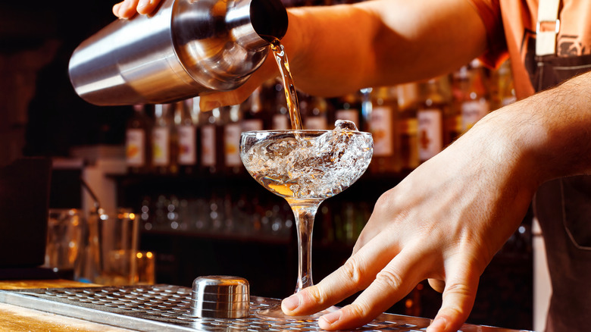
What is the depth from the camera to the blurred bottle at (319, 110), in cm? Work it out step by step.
Edges: (317, 96), (317, 129)
Actual size across the view ~ 15.5 cm
Size in the image = 129 - 96 = 33 px
Focal length ~ 660 px
Depth = focal length * actual size / size in the image = 660 * 15.5 / 33 = 310.0 cm
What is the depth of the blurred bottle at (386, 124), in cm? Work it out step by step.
Edges: (382, 86), (386, 173)
Actual size across the view ~ 36.2 cm
Size in the image = sqrt((386 - 382)**2 + (173 - 86)**2) = 87 px
Depth = focal length * actual size / size in the image = 660 * 36.2 / 87 = 274.6 cm
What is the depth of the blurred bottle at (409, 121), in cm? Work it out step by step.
Edges: (406, 83), (408, 170)
Actual size across the view ~ 35.9 cm
Size in the image = sqrt((408 - 406)**2 + (170 - 83)**2) = 87 px
Depth = focal length * actual size / size in the image = 660 * 35.9 / 87 = 272.3 cm
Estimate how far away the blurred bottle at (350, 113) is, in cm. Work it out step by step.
Edges: (358, 91), (358, 129)
Actual size across the view ~ 17.2 cm
Size in the image = 129 - 91 = 38 px
Depth = focal length * actual size / size in the image = 660 * 17.2 / 38 = 298.7 cm
